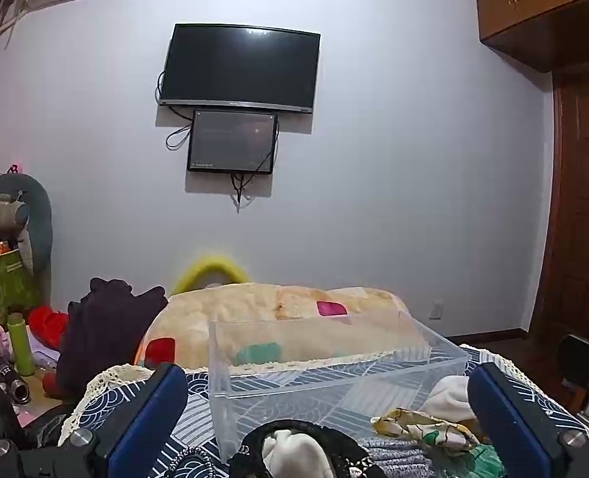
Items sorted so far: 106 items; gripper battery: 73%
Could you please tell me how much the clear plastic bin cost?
Sorry, I can't tell its price.

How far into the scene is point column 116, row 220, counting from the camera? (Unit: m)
1.5 m

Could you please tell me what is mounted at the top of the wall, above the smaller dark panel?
A flat-screen TV.

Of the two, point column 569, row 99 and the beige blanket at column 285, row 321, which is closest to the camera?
The beige blanket at column 285, row 321

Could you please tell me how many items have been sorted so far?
So far, 106 items have been sorted.

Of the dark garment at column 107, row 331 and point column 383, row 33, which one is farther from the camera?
Point column 383, row 33

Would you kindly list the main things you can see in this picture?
I can see two wall-mounted screens, a clear plastic bin, several pieces of cloth, a beige blanket, a patterned cover, a green bottle and parts of a gripper.

